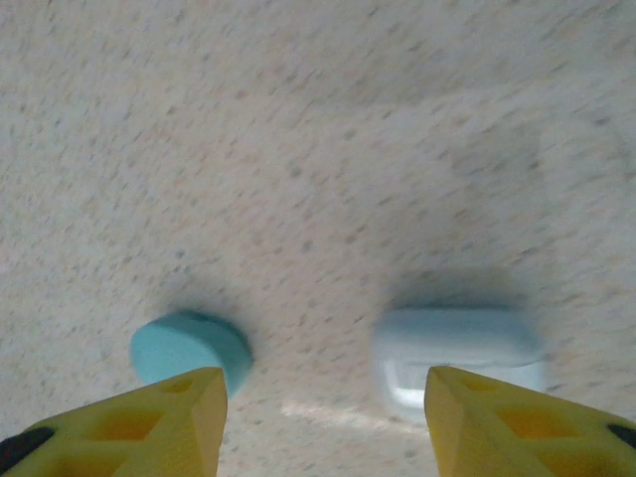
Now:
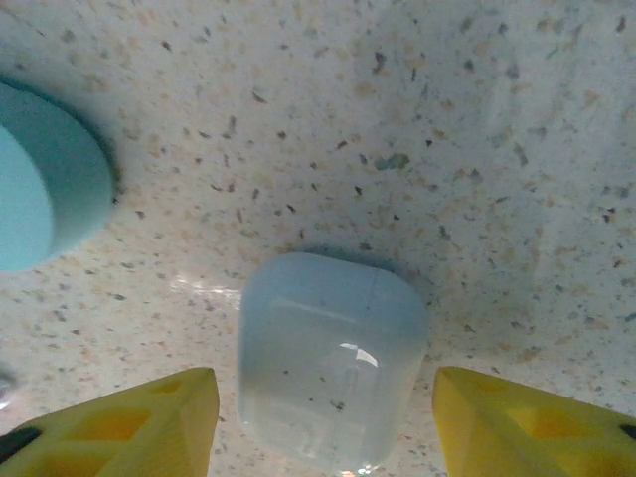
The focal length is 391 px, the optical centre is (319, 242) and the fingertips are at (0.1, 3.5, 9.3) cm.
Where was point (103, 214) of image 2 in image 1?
[244, 375]
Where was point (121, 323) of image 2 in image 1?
[260, 439]
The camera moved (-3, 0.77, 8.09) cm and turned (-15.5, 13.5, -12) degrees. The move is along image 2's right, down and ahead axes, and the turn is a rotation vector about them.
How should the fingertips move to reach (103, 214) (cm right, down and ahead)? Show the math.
In image 1: (244, 375)
Lens distortion: small, but the point shifts too little to triangulate reliably
Estimated depth ≈ 10.1 cm
Right of the camera = (x - centre x) × depth / focal length = (103 - 319) × 10.1 / 391 = -5.6 cm
Down from the camera = (y - centre y) × depth / focal length = (214 - 242) × 10.1 / 391 = -0.7 cm
Offset = (right, down, depth) - fingertips = (-5.6, -0.7, 10.1) - (0.1, 3.5, 9.3) = (-5.7, -4.2, 0.8) cm
Would closing now pinch that exact spot? no
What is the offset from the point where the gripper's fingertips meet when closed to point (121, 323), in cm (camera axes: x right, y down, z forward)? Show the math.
In image 1: (260, 439)
Lens distortion: small, but the point shifts too little to triangulate reliably
Estimated depth ≈ 12.4 cm
Right of the camera = (x - centre x) × depth / focal length = (121 - 319) × 12.4 / 391 = -6.3 cm
Down from the camera = (y - centre y) × depth / focal length = (323 - 242) × 12.4 / 391 = 2.6 cm
Offset = (right, down, depth) - fingertips = (-6.3, 2.6, 12.4) - (0.1, 3.5, 9.3) = (-6.4, -0.9, 3.1) cm
Would closing now pinch that exact spot? no
